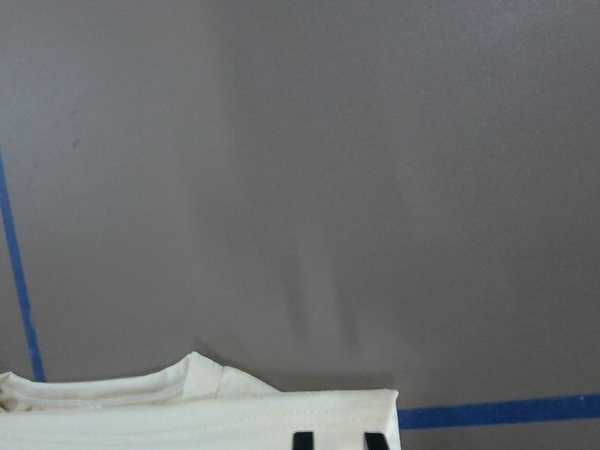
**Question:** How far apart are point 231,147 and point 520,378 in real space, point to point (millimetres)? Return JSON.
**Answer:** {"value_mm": 178}

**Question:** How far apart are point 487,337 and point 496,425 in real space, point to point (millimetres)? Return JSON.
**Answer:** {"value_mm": 38}

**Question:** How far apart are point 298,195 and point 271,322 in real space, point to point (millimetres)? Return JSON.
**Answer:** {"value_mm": 69}

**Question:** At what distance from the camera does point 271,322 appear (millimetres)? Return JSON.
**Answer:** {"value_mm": 228}

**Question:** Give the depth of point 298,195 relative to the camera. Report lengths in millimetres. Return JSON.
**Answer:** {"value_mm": 221}

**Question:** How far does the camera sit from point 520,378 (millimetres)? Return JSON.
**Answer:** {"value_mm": 186}

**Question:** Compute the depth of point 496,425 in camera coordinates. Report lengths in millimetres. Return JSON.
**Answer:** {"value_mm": 189}

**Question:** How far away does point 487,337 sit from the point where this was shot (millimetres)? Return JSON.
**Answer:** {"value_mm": 190}

